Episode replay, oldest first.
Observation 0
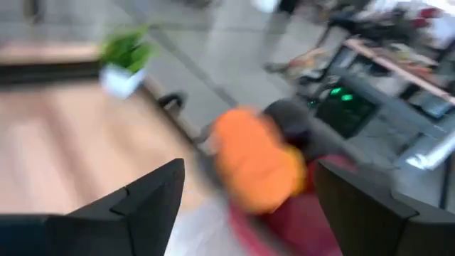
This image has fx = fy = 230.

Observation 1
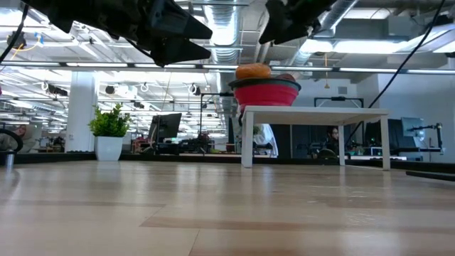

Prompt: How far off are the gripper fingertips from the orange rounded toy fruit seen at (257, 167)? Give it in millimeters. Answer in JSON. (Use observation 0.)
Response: {"value_mm": 98}

